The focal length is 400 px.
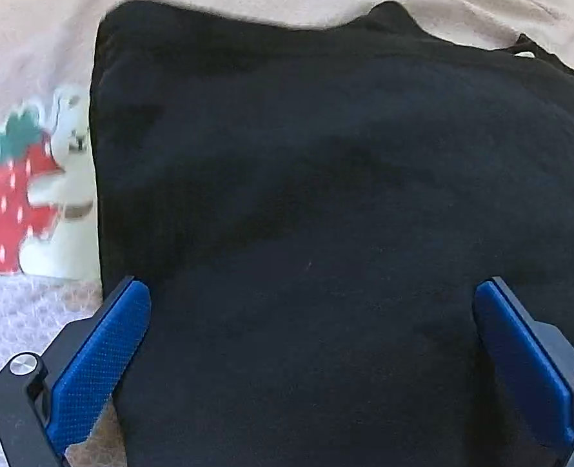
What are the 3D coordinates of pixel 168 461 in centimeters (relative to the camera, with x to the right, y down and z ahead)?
(-3.1, 6.1, 8.9)

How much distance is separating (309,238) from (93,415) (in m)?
0.077

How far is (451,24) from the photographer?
22.2cm

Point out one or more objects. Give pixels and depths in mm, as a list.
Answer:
- black garment (374, 215): 119 mm

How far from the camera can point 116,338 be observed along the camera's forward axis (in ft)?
0.305

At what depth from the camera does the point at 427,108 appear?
0.448ft

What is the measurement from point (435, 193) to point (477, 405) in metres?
0.069

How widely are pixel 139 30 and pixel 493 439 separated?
7.11 inches

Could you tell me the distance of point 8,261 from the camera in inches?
4.51

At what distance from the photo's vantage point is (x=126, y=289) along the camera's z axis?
10.2cm

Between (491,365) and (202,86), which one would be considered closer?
(491,365)

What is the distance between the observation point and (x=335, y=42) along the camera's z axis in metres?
0.155

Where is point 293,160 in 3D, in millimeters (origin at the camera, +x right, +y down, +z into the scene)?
(2, -22, 120)

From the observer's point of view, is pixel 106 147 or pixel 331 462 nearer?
pixel 331 462

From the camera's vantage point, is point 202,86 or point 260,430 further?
point 202,86

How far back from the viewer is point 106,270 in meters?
0.112

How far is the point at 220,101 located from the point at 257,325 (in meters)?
0.075

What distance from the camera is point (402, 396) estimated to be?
0.328 ft
